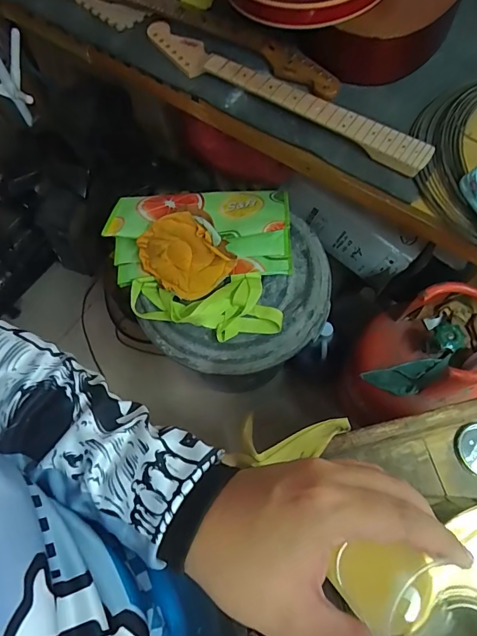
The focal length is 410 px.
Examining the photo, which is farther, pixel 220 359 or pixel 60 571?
pixel 220 359

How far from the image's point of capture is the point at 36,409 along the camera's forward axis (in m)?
0.251

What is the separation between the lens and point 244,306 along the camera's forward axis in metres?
0.821

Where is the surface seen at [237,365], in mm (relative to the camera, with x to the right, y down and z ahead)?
(-2, 96, 838)

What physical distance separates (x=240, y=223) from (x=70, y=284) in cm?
85.8

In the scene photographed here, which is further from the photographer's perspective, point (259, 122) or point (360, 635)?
point (259, 122)

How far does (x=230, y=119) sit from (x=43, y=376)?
2.386 feet

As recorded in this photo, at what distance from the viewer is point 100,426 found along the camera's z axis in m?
0.244

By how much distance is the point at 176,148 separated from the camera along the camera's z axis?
109.7 cm

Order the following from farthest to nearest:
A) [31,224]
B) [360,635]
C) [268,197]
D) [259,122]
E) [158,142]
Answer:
[31,224] → [158,142] → [268,197] → [259,122] → [360,635]

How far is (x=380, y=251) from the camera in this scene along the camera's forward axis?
1.031m

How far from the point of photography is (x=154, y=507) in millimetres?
215

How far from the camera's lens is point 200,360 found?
84.5 centimetres

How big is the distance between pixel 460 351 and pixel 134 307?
669mm

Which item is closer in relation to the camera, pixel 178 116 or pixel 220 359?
pixel 220 359

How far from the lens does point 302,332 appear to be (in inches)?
33.90

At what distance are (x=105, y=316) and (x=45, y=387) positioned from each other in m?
1.224

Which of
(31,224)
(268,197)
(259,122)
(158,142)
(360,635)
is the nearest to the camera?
(360,635)

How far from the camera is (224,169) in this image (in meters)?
1.086

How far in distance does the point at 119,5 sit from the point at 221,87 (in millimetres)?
391

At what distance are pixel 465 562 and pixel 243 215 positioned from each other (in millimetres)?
755

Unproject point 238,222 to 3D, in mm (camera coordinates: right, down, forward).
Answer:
(1, -202, 862)

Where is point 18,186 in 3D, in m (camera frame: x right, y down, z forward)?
(-0.622, -0.371, 1.157)
